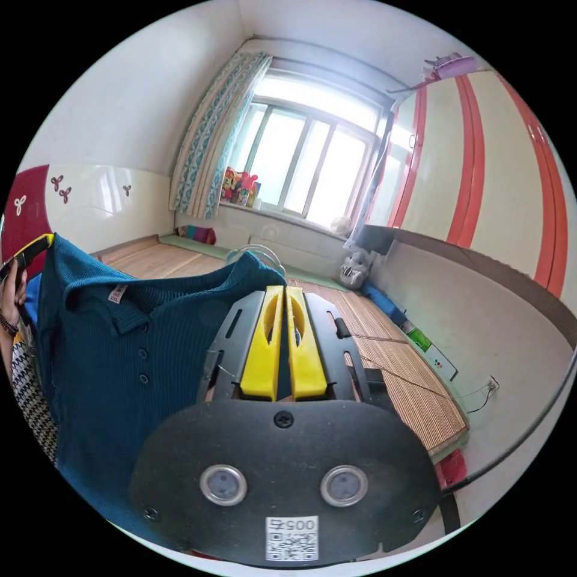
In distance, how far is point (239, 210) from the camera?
55.19 inches

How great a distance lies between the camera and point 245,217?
56.38 inches

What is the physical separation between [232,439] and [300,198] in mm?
1897

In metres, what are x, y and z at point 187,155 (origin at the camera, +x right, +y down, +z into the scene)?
(-0.937, -1.232, 1.078)

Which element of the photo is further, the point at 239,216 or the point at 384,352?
the point at 239,216

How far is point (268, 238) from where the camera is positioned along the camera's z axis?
5.008 feet

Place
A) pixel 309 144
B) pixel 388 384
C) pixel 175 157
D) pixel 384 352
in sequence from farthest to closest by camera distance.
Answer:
pixel 309 144 > pixel 175 157 > pixel 384 352 > pixel 388 384

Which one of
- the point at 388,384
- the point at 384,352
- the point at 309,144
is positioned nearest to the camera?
the point at 388,384

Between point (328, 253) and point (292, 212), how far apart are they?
0.578 meters

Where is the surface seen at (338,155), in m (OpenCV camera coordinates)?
(0.532, -1.485, 1.472)

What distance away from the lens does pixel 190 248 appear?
1223 mm

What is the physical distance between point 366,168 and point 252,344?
2.164 metres

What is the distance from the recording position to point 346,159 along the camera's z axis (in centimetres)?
149.1

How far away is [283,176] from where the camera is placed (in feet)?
5.000

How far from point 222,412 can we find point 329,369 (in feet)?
0.146

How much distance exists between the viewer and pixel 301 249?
5.193 ft

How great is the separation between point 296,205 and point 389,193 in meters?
0.993

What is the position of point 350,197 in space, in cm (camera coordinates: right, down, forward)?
(66.7, -104.5, 165.7)

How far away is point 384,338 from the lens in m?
0.844

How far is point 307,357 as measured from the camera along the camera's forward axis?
71 mm

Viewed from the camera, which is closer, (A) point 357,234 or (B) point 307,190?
(A) point 357,234

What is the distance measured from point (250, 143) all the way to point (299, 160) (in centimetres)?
55.8

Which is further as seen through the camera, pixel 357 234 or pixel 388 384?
pixel 357 234
